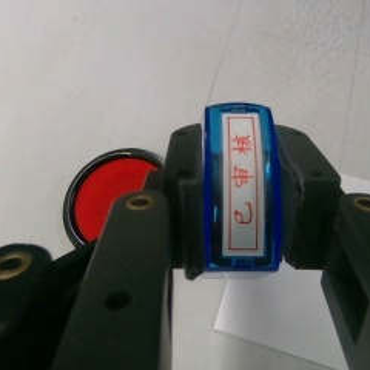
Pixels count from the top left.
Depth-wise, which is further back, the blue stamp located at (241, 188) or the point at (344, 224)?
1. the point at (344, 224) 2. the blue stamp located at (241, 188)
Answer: 2. the blue stamp located at (241, 188)
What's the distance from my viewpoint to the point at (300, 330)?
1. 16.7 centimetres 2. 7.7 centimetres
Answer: 1. 16.7 centimetres
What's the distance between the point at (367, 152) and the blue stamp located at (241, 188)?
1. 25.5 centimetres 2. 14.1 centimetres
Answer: 2. 14.1 centimetres
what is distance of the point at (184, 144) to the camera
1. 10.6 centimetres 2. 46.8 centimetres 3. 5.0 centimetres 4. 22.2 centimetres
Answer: 1. 10.6 centimetres
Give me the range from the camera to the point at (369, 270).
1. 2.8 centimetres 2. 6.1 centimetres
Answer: 2. 6.1 centimetres
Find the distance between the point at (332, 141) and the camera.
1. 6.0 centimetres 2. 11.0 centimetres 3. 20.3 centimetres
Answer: 3. 20.3 centimetres
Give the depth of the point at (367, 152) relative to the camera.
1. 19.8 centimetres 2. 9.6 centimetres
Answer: 1. 19.8 centimetres
